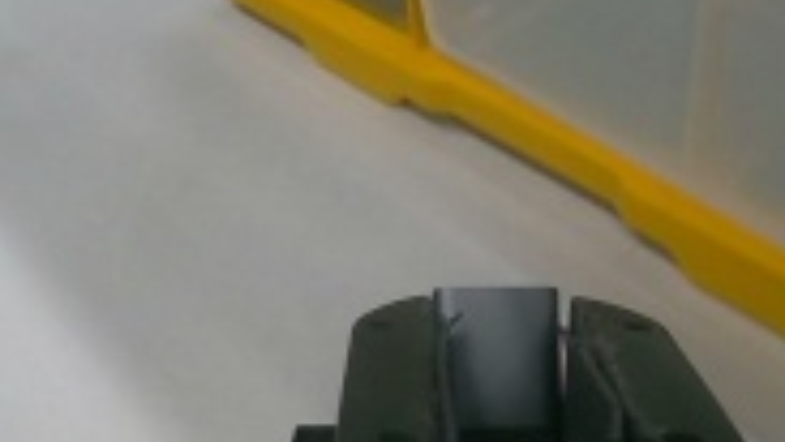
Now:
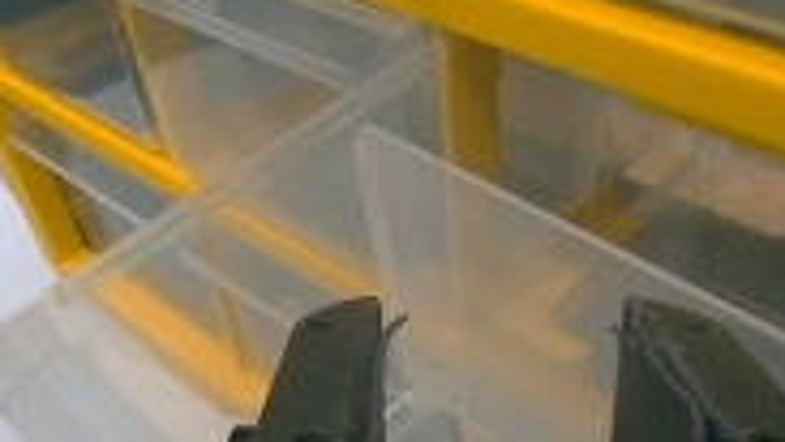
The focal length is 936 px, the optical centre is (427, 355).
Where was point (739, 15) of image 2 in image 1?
out of view
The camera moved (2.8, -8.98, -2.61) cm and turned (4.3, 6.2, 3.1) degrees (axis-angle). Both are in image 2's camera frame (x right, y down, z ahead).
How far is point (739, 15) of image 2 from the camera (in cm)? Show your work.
Same point in image 1: out of view, so can't triangulate
Depth ≈ 13.8 cm
